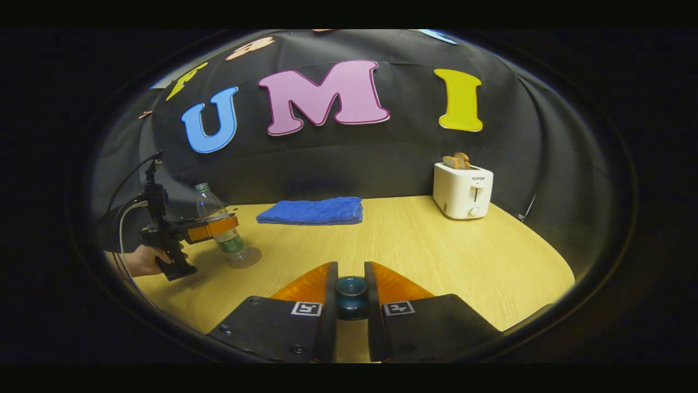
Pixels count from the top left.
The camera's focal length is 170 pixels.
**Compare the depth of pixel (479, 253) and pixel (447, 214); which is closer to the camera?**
That's pixel (479, 253).

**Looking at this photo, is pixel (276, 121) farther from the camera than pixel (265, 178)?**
nope

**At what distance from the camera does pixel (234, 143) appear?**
Roughly 42.2 cm.

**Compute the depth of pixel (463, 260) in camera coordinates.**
Somewhere near 24.1 cm.

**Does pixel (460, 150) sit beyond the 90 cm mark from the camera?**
nope

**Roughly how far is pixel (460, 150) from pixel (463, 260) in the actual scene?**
I'd say 37.9 cm.

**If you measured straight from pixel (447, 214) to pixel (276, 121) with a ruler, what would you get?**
55.2 cm or so.

